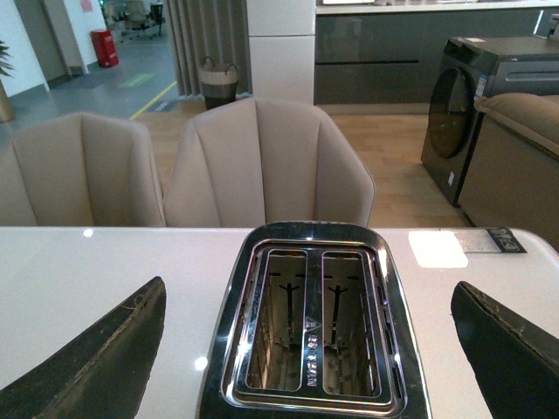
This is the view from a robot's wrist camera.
### please estimate depth for the toaster at (x=315, y=323)
Approximately 27.0 centimetres.

### please estimate depth for the spot at pixel (x=364, y=301)
Approximately 30.5 centimetres.

### please estimate depth for the spot at pixel (x=99, y=163)
Approximately 82.5 centimetres.

### please estimate depth for the spot at pixel (x=468, y=280)
Approximately 57.8 centimetres.

### please estimate depth for the spot at pixel (x=133, y=335)
Approximately 7.9 centimetres.

### please estimate depth for the spot at pixel (x=308, y=146)
Approximately 85.7 centimetres.

### the depth at the spot at pixel (x=158, y=264)?
Approximately 63.1 centimetres.

